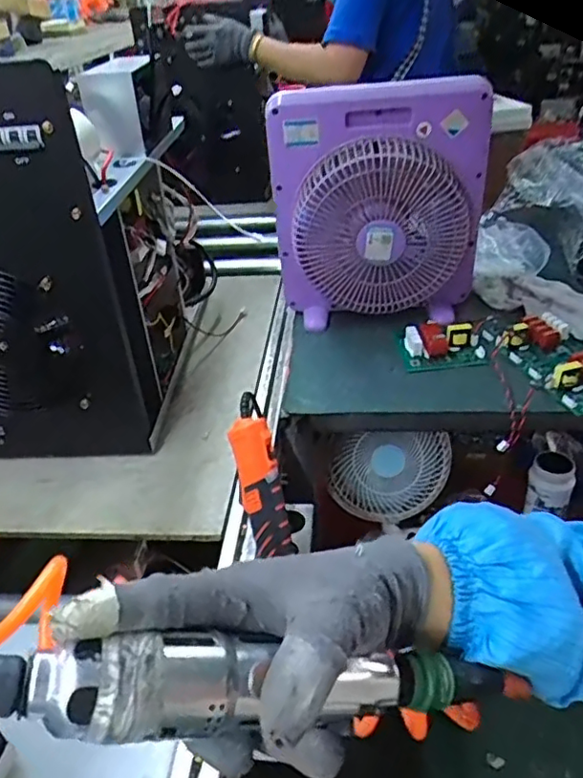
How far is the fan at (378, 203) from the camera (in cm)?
88.6
